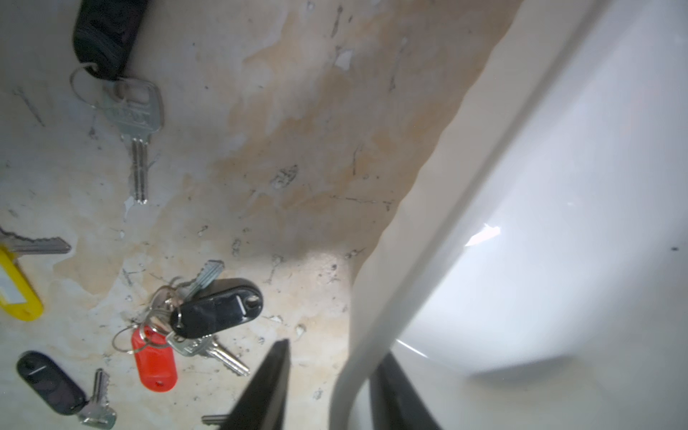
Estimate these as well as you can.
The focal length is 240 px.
The side of the gripper that the red tag at x=156, y=366 is on is the left.
The left/right displacement of the key at x=137, y=118 relative to the tool tip is 8.9 cm left.
In my own camera frame, to point at the red tag at x=156, y=366 I have to go down.
